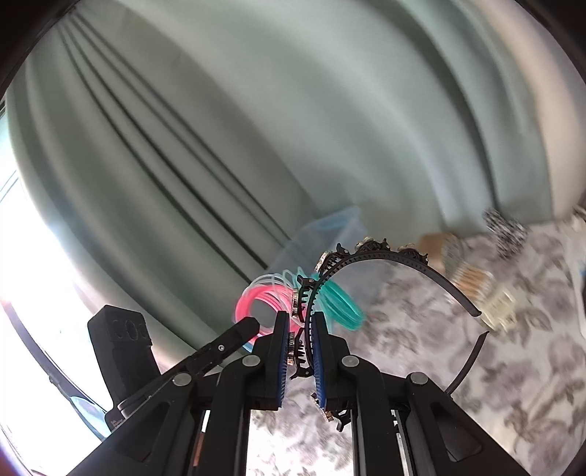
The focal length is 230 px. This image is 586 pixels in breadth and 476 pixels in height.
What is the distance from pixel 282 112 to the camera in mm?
334

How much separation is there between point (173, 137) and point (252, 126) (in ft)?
0.692

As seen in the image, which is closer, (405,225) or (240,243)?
(405,225)

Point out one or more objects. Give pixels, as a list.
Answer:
- black headband (385,253)

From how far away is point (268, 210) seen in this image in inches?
20.76

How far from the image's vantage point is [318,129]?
0.334 meters

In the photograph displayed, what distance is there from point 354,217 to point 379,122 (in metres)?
0.177

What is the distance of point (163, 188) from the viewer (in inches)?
17.96

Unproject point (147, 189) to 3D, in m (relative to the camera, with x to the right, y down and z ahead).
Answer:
(-0.336, -0.148, 0.427)

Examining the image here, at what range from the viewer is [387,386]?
0.214 feet

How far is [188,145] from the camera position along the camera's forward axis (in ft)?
1.488

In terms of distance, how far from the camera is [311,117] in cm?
32.1

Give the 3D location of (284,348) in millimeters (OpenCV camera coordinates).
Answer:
(-4, 39, 87)

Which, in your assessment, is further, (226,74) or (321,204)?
(321,204)

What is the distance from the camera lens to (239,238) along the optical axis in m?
0.539

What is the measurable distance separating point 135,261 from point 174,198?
173 mm

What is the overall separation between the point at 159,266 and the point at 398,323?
0.504 metres

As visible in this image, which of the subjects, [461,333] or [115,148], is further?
[115,148]
